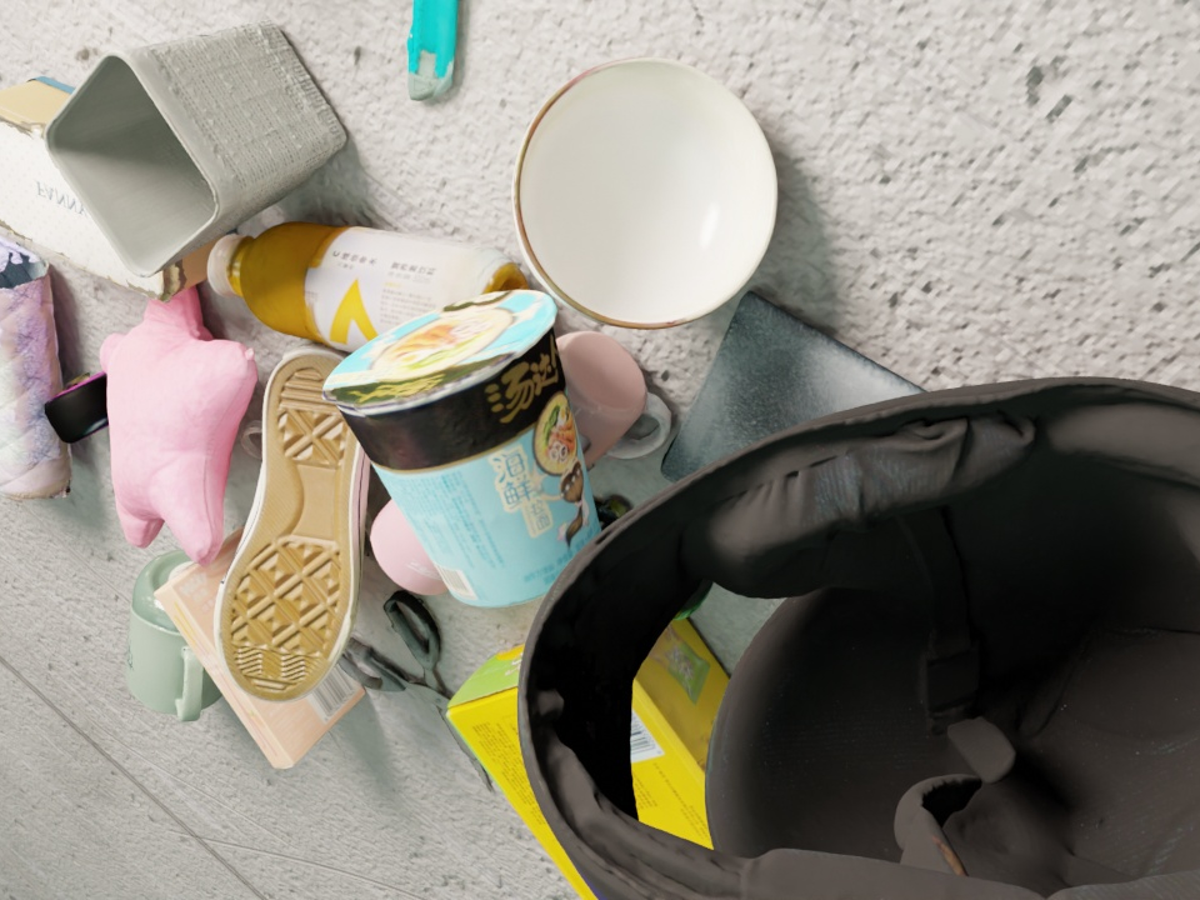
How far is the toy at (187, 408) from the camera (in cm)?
73.2
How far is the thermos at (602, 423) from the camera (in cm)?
63.8
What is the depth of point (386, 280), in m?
0.59
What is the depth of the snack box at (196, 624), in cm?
82.7
